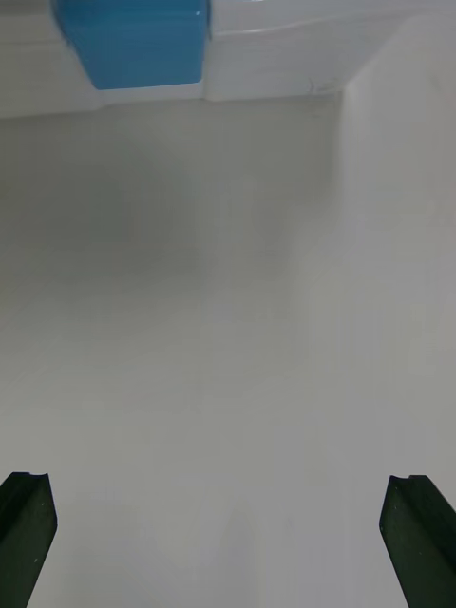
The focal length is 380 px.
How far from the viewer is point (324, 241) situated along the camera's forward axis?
0.230 m

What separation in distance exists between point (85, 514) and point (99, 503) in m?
0.011

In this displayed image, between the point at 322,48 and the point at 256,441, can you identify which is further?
the point at 256,441

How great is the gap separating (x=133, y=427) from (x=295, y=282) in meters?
0.133

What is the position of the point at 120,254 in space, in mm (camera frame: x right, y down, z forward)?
(-60, -30, 221)

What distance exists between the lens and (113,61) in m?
0.139

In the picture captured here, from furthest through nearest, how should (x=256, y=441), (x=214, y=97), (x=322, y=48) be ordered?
(x=256, y=441) → (x=214, y=97) → (x=322, y=48)

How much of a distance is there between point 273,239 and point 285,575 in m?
0.217

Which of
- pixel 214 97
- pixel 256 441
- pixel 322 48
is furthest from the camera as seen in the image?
pixel 256 441

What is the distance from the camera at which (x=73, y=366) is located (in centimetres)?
22.3

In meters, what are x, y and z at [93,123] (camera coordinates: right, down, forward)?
(-0.075, -0.105, 0.214)

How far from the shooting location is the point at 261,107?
222 mm

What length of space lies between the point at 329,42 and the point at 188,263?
0.425 ft

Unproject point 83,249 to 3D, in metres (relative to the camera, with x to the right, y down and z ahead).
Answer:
(-0.082, -0.033, 0.218)

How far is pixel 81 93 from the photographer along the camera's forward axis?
0.191 meters

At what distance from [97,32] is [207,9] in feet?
0.129

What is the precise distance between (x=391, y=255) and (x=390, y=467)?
0.455 ft

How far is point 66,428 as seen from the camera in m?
0.224

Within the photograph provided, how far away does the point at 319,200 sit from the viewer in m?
0.229

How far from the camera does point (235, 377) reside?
0.231 m

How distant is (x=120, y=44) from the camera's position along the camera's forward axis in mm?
130

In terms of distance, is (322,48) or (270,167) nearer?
(322,48)
